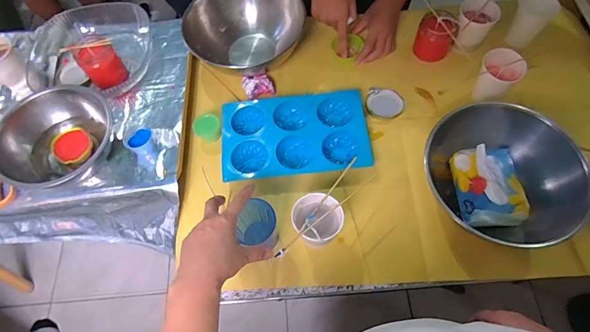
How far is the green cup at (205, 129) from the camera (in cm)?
69.2
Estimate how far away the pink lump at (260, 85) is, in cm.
73.8
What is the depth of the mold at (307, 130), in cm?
67.4
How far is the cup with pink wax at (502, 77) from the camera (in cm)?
67.3
